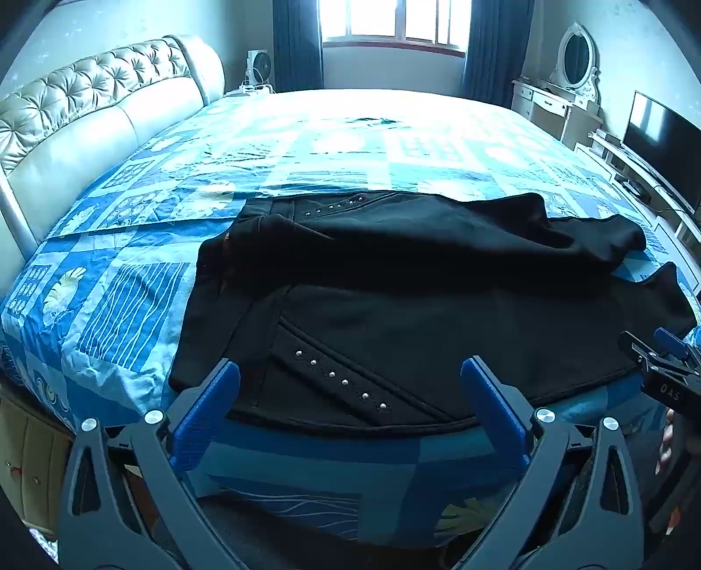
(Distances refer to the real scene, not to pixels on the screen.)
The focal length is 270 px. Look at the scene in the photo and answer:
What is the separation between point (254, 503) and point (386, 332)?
185 mm

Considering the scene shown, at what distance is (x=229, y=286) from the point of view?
0.26 meters

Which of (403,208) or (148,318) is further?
(403,208)

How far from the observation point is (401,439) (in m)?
0.18

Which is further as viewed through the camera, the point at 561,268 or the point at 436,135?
the point at 436,135

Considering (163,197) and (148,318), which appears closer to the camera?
(148,318)

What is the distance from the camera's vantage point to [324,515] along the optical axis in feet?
0.47

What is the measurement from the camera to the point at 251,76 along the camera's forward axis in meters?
1.86

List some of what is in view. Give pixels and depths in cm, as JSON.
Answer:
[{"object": "smooth printed bedspread", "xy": [132, 307], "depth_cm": 25.8}]

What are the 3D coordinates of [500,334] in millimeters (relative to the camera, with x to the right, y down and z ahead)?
(146, 49, 230)

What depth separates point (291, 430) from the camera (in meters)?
0.18

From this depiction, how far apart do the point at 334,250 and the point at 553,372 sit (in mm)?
258

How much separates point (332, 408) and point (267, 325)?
0.09 metres

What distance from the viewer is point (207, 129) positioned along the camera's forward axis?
2.624ft

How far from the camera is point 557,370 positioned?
199mm

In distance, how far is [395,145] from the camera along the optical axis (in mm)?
569

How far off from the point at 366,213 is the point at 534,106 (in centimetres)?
290.7

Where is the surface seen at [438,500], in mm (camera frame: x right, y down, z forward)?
(65, 158, 143)
